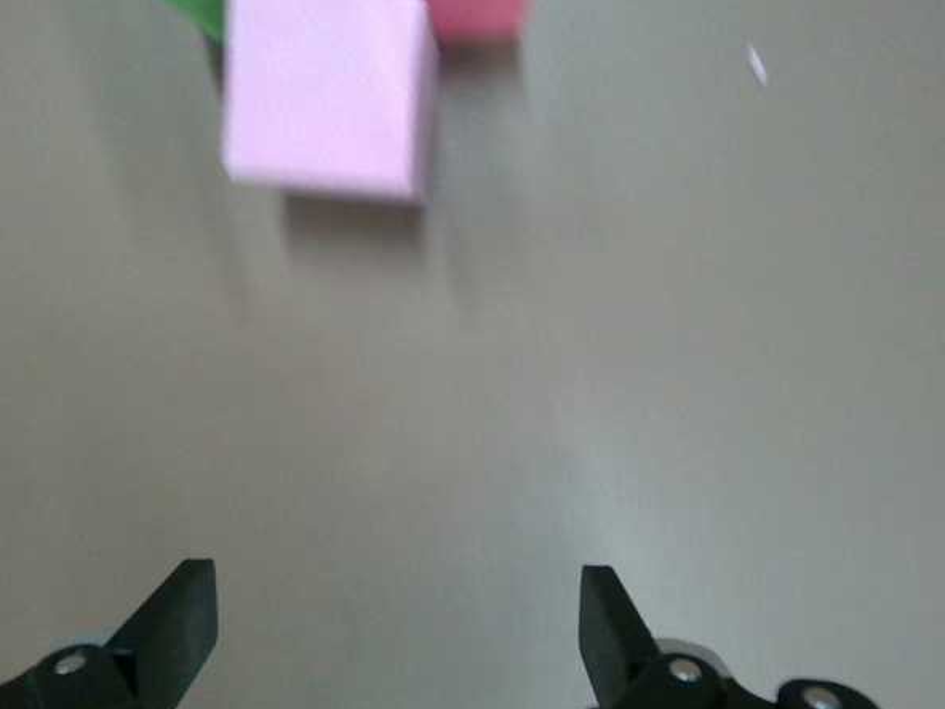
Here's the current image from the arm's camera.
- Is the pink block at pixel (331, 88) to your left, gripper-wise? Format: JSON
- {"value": true}
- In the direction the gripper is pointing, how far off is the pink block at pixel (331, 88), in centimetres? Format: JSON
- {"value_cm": 4.1}
